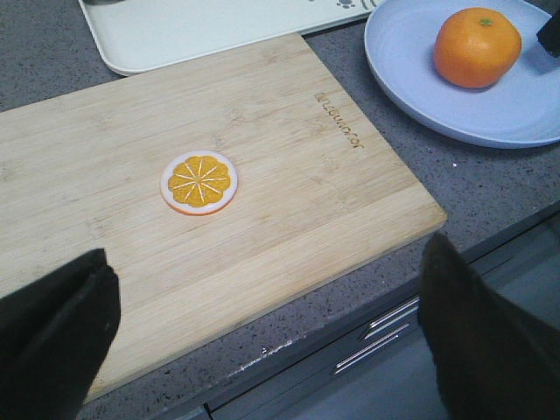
(1) What's the z-distance of the point at <312, 42> from the camera? Measure in metres. Answer in JSON.
Solution: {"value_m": 0.451}
(2) Is the point at <66, 394> more remote from the camera than the point at <247, 178>? Answer in JSON.
Solution: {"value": false}
(3) Need depth of the point at <438, 167> from the camera. Measure in metres. Answer in JSON.
Solution: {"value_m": 0.365}
(4) Could you work out the distance between the point at <438, 167> and the point at <247, 178>? Measure in metres. Answer in JSON.
Solution: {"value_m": 0.164}
(5) Estimate, in the real 3D scene, the distance from the point at <503, 344> to the point at <389, 177>. Measure in metres. Answer in JSON.
Solution: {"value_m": 0.273}
(6) How far away from the viewer does the point at <503, 344> sit? Measure in metres. Answer in JSON.
Solution: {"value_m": 0.073}
(7) How far does the point at <250, 179> sit from the point at <66, 394>? Measure in metres. Answer in JSON.
Solution: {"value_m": 0.254}
(8) Find the depth of the point at <250, 179>. Measure in metres. Answer in JSON.
Solution: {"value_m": 0.330}
